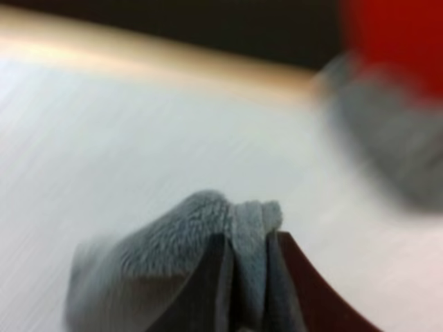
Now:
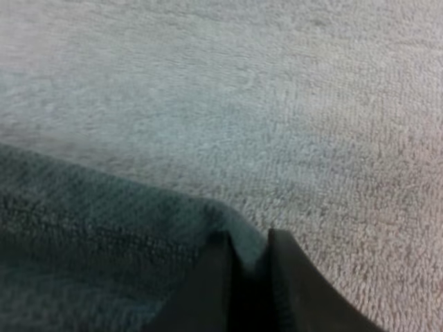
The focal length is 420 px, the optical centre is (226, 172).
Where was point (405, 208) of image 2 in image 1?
out of view
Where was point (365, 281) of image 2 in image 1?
out of view
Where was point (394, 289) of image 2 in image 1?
out of view
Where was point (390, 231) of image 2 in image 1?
out of view
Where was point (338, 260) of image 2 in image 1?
out of view
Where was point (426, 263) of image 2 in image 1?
out of view
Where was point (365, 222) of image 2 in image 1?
out of view
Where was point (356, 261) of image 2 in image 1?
out of view
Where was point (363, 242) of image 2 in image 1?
out of view
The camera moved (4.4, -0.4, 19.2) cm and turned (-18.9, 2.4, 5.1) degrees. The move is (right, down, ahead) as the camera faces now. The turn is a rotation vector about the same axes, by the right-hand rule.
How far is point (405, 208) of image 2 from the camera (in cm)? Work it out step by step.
Same point in image 1: out of view, so can't triangulate
Depth by eye ≈ 18.6 cm
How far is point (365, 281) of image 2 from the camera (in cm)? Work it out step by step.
Same point in image 1: out of view, so can't triangulate
Depth by eye ≈ 17.7 cm
